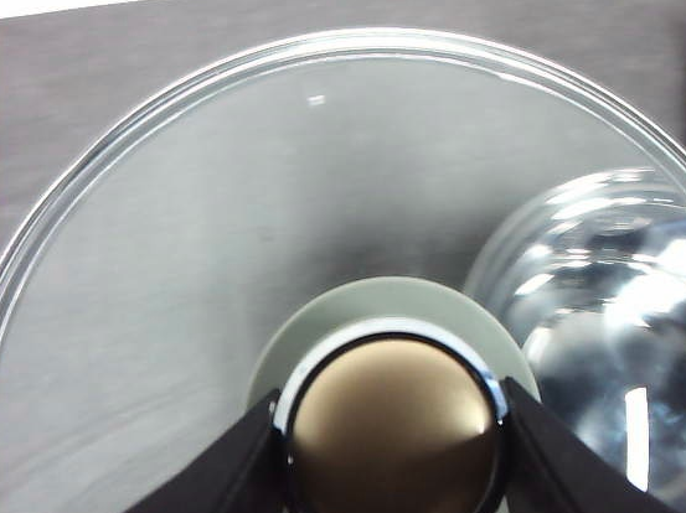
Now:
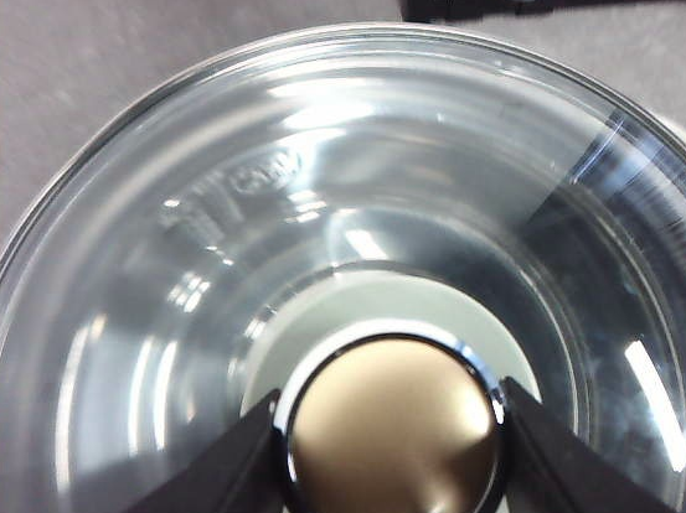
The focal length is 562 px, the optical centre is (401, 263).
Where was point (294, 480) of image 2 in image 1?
moved
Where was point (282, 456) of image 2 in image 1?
on the gripper
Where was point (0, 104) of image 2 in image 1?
[413, 143]
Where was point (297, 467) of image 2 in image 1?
moved
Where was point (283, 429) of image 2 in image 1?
moved
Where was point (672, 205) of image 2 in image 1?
out of view
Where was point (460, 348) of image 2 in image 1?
moved
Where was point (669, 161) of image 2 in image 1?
out of view
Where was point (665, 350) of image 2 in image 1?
out of view
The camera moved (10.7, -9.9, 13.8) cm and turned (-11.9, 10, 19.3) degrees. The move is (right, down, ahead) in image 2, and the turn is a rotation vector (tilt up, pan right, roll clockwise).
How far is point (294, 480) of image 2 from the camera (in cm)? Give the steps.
Match in image 1: it moved, so can't triangulate
Depth by eye ≈ 10.6 cm
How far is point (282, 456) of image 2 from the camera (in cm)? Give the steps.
Match in image 1: it moves with the camera, so can't triangulate
Depth by eye ≈ 10.6 cm
